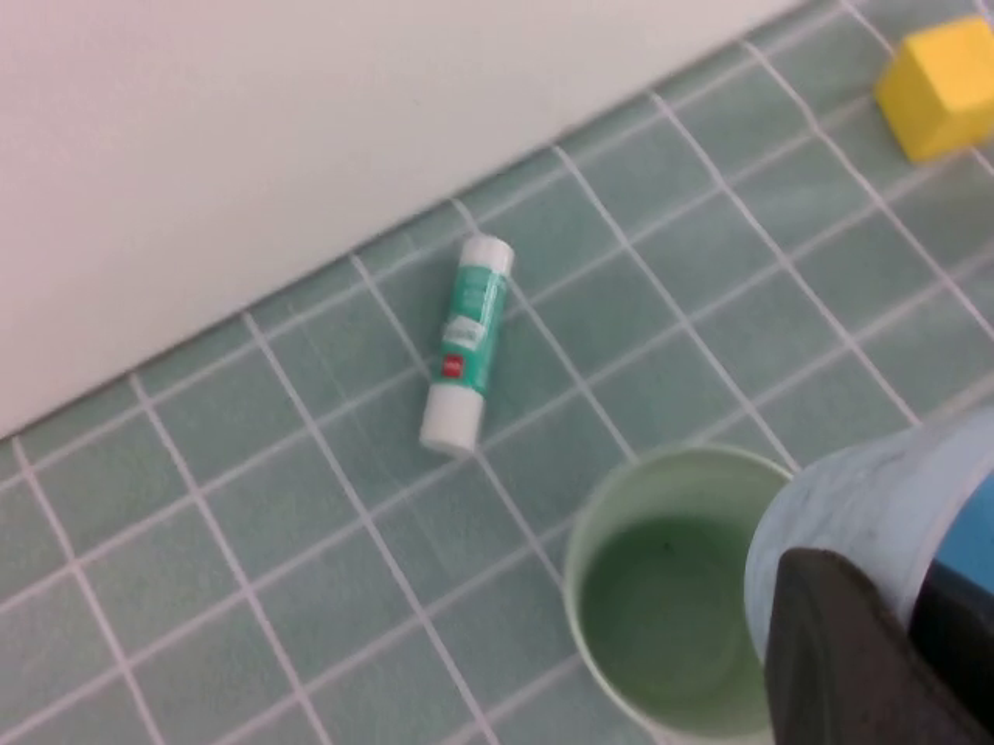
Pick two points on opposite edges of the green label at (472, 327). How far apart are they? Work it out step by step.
Physical span ≈ 2.0 cm
Edges: (446, 322), (496, 333)
Apparent span = √((496 − 446)² + (333 − 322)²) = 51 px
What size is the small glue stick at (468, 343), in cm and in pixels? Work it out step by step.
Physical span ≈ 8.6 cm
Edges: (445, 453), (491, 235)
Apparent span = √((491 − 445)² + (453 − 235)²) = 223 px
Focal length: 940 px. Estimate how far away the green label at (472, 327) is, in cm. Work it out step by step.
Distance from the camera = focal length × physical span ÷ apparent span = 940 × 2.0 ÷ 51 = 36.9 cm
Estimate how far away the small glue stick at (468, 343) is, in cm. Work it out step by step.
Distance from the camera = focal length × physical span ÷ apparent span = 940 × 8.6 ÷ 223 = 36.3 cm
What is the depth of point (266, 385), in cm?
36.2
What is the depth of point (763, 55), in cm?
41.1
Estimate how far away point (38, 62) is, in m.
0.238
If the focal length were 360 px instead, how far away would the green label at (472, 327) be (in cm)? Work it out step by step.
Distance from the camera = focal length × physical span ÷ apparent span = 360 × 2.0 ÷ 51 = 14.1 cm
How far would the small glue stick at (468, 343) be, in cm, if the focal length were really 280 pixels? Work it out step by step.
Distance from the camera = focal length × physical span ÷ apparent span = 280 × 8.6 ÷ 223 = 10.8 cm
